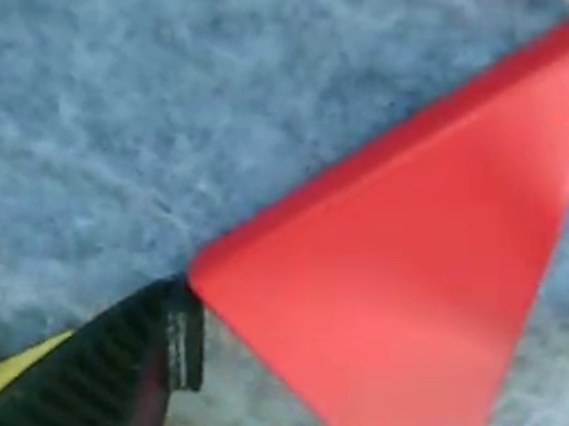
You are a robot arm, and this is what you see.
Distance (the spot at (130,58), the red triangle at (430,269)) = 5.1 cm.
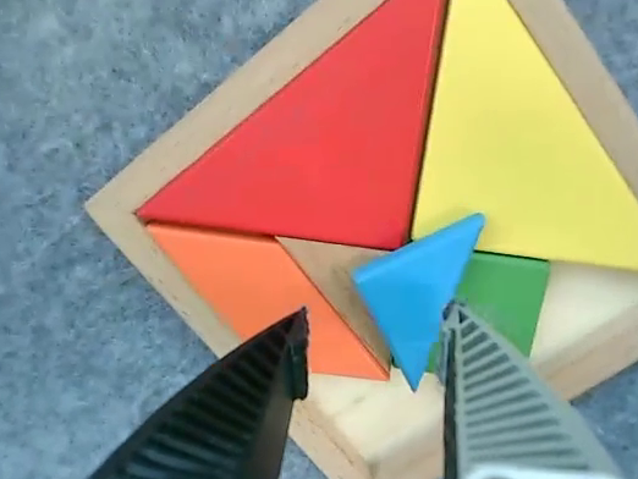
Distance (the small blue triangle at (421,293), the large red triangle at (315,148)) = 4.3 cm.
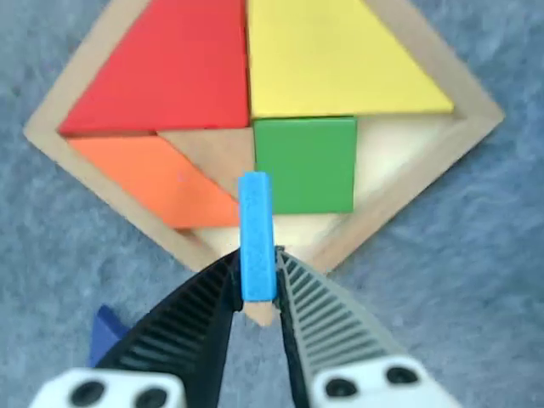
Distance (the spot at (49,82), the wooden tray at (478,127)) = 15.4 cm.
